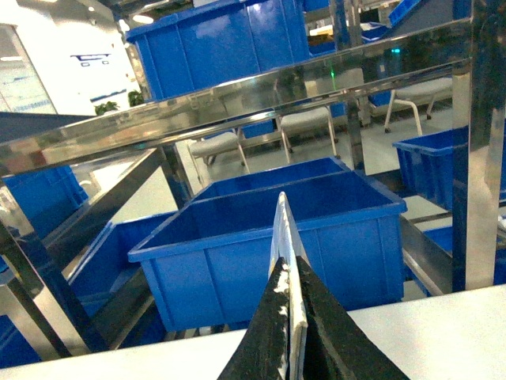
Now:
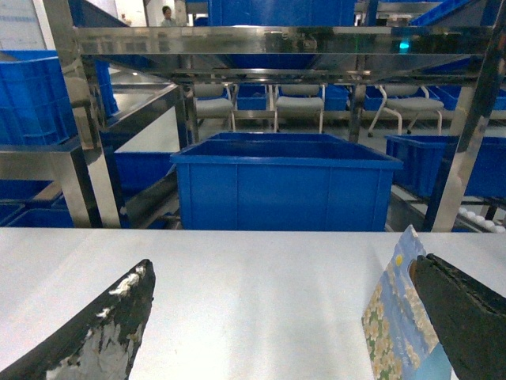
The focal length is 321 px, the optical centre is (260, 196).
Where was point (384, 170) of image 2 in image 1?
[383, 218]
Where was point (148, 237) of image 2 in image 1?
[113, 363]
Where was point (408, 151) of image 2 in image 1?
[422, 160]
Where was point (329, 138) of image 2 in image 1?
[329, 165]
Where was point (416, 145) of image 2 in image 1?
[428, 153]
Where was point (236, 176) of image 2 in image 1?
[206, 262]
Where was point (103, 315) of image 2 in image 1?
on the gripper
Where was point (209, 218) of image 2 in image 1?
[190, 312]
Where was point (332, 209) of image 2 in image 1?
[331, 275]
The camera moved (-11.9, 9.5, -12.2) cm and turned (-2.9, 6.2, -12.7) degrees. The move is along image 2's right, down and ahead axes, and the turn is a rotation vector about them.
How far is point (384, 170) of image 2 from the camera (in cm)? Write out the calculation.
Same point in image 1: (383, 218)
Lens distortion: small
Without the rotation = (383, 218) rotated by (2.9, -6.2, 12.7) degrees = (339, 223)
Parallax in y = 223 - 170 = 53 px
Pixels from centre = 223 - 196 = 27 px
Depth = (focal length * move down - pixels from centre * move ahead) / parallax = (321 * 9.5 - 27 * (-12.2)) / 53 = (3049.5 - (-329.4)) / 53 = 3378.9 / 53 = 63.8 cm
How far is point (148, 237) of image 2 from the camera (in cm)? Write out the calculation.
Same point in image 1: (113, 363)
Lens distortion: small
Without the rotation = (113, 363) rotated by (2.9, -6.2, 12.7) degrees = (39, 311)
Parallax in x = 39 - 148 = -109 px
Pixels from centre = 39 - 260 = -221 px
Depth = (focal length * move right - pixels from centre * move ahead) / parallax = (321 * (-11.9) - (-221) * (-12.2)) / (-109) = (-3819.9 - 2696.2) / (-109) = -6516.1 / (-109) = 59.8 cm
